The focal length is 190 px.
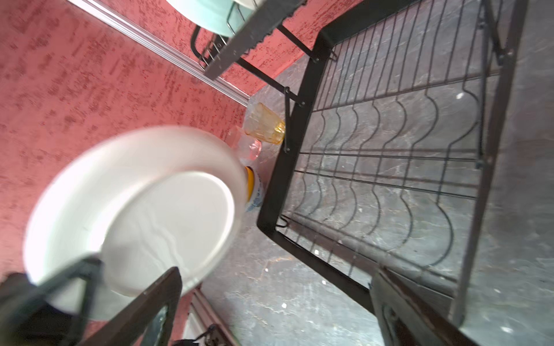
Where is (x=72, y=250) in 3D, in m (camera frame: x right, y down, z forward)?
(-0.150, 0.057, 0.145)

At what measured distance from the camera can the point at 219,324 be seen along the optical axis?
0.500 metres

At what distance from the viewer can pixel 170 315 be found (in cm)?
8.7

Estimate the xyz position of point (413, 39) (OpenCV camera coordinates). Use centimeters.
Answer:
(21.0, -18.0, 29.1)

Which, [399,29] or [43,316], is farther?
[399,29]

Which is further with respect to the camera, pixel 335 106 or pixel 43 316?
pixel 335 106

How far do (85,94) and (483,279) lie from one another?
2.923 ft

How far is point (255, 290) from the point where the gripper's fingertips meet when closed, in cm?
39.6

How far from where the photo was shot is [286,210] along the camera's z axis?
0.399 m

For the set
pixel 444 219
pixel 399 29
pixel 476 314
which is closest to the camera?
pixel 476 314

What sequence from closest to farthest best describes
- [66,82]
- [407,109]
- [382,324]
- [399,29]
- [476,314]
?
[382,324]
[476,314]
[407,109]
[399,29]
[66,82]

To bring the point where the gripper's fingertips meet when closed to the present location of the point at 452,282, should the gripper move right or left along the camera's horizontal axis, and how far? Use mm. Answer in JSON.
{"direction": "right", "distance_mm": 180}

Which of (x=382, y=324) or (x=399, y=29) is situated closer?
(x=382, y=324)

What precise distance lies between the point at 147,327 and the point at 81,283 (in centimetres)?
13.3

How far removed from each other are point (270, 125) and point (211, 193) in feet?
0.977

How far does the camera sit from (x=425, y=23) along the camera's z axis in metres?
0.284

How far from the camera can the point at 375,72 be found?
12.74 inches

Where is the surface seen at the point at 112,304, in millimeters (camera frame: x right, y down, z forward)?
(-143, 113, 172)

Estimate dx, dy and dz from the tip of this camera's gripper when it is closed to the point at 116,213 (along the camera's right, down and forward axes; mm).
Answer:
(-122, -17, 58)

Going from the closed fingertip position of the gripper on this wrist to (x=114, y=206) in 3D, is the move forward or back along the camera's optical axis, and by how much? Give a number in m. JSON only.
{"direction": "forward", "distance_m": 0.057}

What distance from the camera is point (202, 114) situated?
0.769m

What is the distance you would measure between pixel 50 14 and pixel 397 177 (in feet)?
3.044

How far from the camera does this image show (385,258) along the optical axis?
247 millimetres

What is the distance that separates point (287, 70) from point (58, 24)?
659 millimetres

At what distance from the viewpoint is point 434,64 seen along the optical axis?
259 mm

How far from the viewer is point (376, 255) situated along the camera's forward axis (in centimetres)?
25.6

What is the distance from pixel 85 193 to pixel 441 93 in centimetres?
37.2
